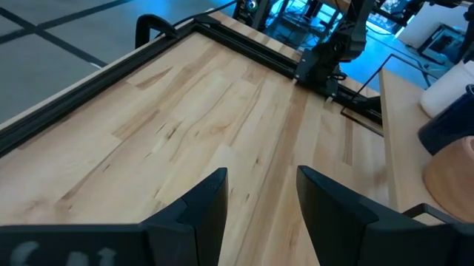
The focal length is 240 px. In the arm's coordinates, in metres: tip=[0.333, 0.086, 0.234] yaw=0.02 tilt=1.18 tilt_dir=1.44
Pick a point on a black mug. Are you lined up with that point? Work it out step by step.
Black mug: at (449, 126)
Where the gripper would land, going straight down: below the image
Error right in the image ≈ 0.329 m
Error up in the image ≈ 0.193 m
Image right, in the arm's axes = (cos(yaw), sin(yaw)) = (cos(0.02), sin(0.02)) = (1.000, 0.020)
Image up, in the arm's axes = (-sin(yaw), cos(yaw)) = (-0.020, 1.000)
Move = error right × image right + error up × image up = 0.329 × (1.000, 0.020) + 0.193 × (-0.020, 1.000) = (0.325, 0.200) m
Goal = tip + move = (0.333, 0.086) + (0.325, 0.200) = (0.658, 0.286) m
Length of the move = √(0.325² + 0.200²) = 0.382 m
Lined up (within 0.02 m)? 0.382 ≥ 0.02, so no
